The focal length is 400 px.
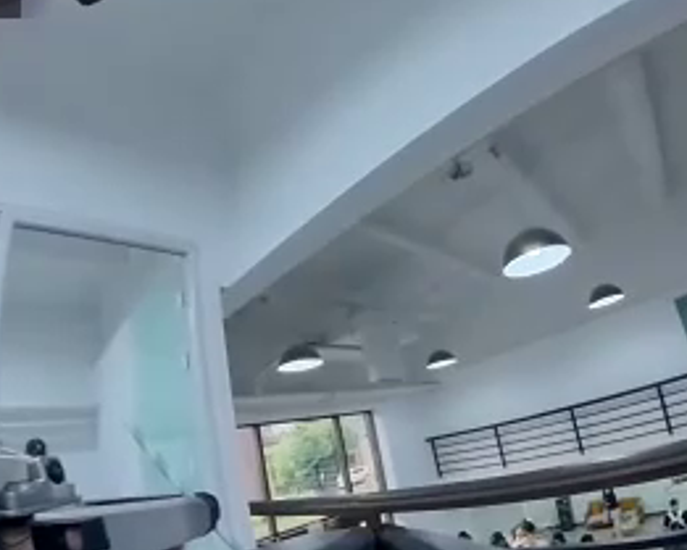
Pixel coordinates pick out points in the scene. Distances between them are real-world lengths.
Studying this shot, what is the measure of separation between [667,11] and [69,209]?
2467mm

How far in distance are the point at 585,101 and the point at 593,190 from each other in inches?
68.84

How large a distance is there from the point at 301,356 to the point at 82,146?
114.15 inches

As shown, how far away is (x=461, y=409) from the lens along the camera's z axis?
22.410ft

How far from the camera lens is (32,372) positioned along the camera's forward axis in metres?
1.384

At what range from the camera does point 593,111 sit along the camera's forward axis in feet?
10.858

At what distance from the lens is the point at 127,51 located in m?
2.175

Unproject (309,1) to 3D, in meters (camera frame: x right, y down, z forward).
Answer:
(-0.220, -1.585, 2.113)

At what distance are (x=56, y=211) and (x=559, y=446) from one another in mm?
6888

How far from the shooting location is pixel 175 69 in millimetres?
2372

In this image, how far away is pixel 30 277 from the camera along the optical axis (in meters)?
1.518

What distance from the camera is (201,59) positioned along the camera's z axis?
7.687 feet

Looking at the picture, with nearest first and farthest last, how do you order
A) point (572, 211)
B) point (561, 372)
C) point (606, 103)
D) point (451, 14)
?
1. point (451, 14)
2. point (606, 103)
3. point (572, 211)
4. point (561, 372)

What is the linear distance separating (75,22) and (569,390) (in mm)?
7159

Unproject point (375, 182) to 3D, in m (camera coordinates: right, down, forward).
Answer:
(0.120, -0.363, 1.551)

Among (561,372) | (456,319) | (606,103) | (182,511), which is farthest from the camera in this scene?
(456,319)

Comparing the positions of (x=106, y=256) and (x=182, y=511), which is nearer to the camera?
(x=182, y=511)

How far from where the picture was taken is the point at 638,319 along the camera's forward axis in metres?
5.115

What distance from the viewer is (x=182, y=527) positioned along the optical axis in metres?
0.193

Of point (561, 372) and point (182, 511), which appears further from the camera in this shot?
point (561, 372)

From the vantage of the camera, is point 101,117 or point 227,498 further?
point 101,117

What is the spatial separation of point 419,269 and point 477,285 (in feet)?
4.081

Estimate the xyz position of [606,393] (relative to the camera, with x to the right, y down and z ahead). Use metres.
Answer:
(4.074, 1.773, 5.202)
